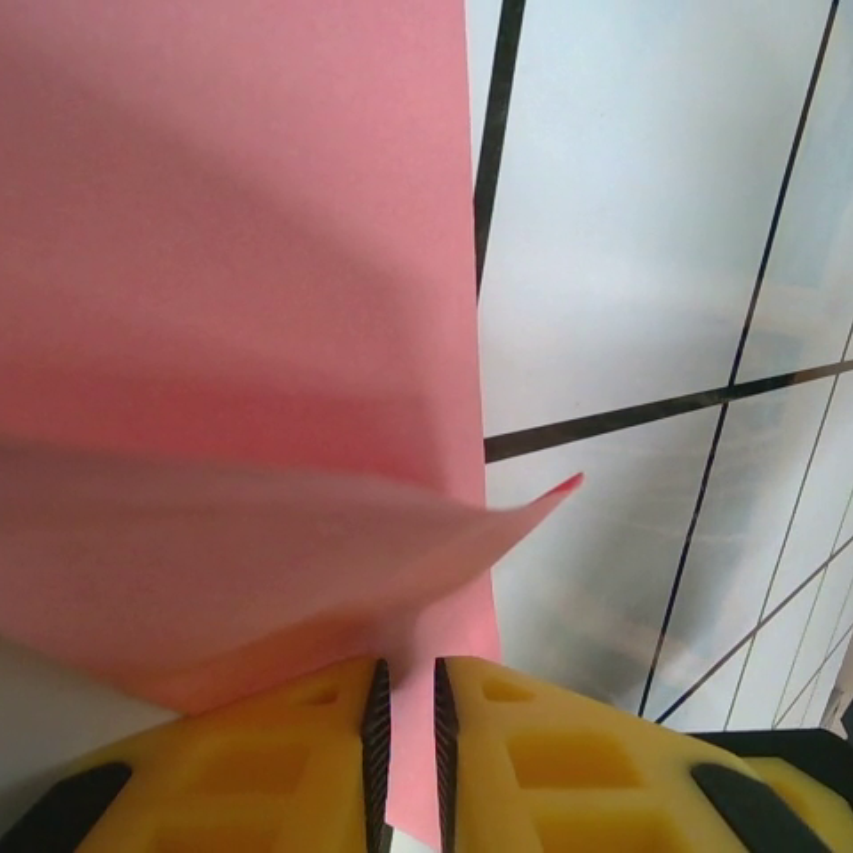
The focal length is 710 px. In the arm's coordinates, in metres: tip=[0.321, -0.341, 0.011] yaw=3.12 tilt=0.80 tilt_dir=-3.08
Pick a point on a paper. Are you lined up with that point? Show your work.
Paper: at (153, 267)
Where the gripper would land if lowered straight down: (391, 674)
Offset right in the image ≈ -0.026 m
Offset up in the image ≈ 0.058 m
Image right, in the arm's axes = (cos(yaw), sin(yaw)) = (cos(3.12), sin(3.12)) = (-1.000, 0.022)
Image up, in the arm's axes = (-sin(yaw), cos(yaw)) = (-0.022, -1.000)
Move = offset right × image right + offset up × image up = -0.026 × (-1.000, 0.022) + 0.058 × (-0.022, -1.000) = (0.025, -0.059) m
Goal = tip + move = (0.321, -0.341) + (0.025, -0.059) = (0.346, -0.400) m
Length of the move = √(0.025² + (-0.059)²) = 0.064 m
Lined up (within 0.02 m)? 0.064 ≥ 0.02, so no
